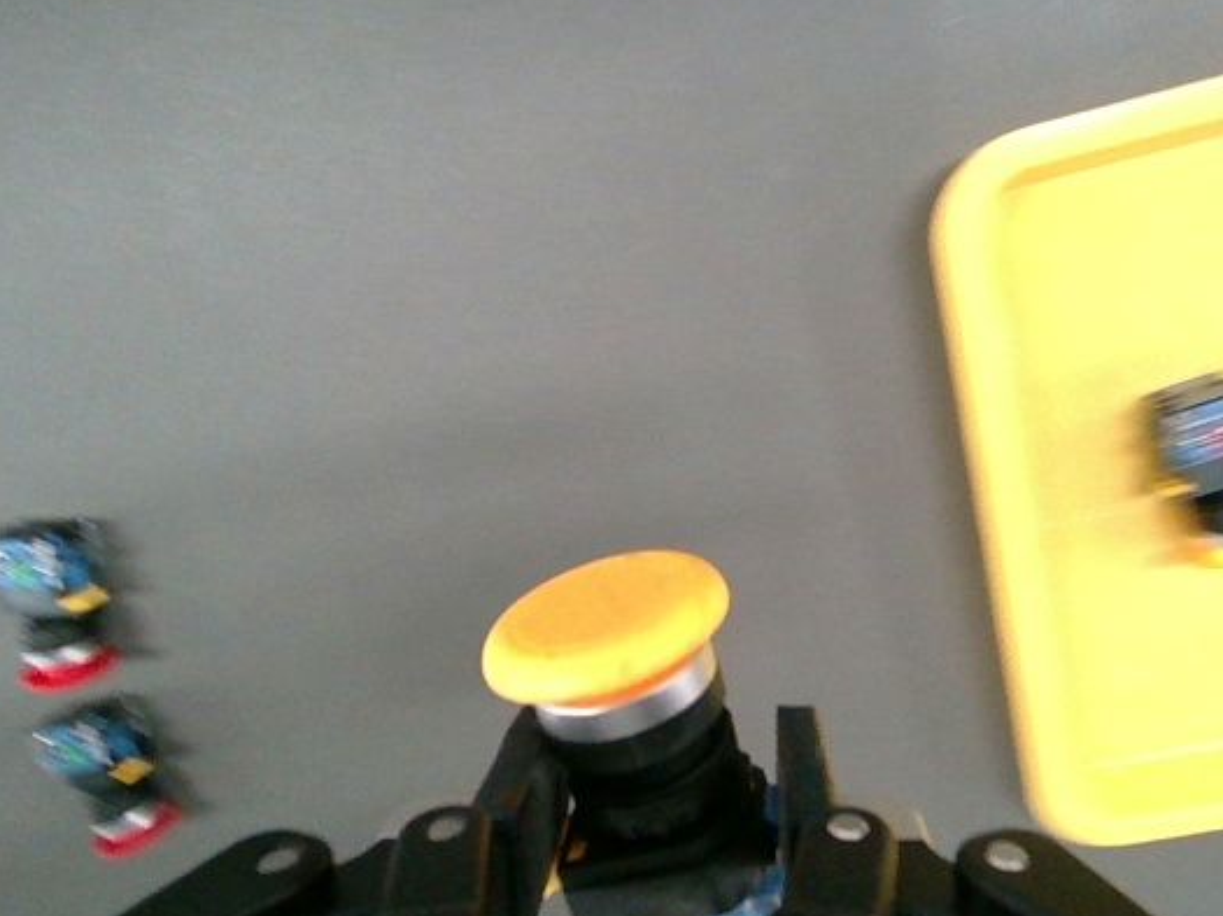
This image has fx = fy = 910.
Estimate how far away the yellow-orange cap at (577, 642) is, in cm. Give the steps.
True size ≈ 3.9 cm
Endpoints: (490, 682), (721, 577)
Size in pixels = √((721 − 490)² + (682 − 577)²) = 254 px
Distance = focal length × true size / size in pixels = 910 × 3.9 / 254 = 14.0 cm
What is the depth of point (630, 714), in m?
0.13
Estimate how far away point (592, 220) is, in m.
0.37
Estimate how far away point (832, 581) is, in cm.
42.3
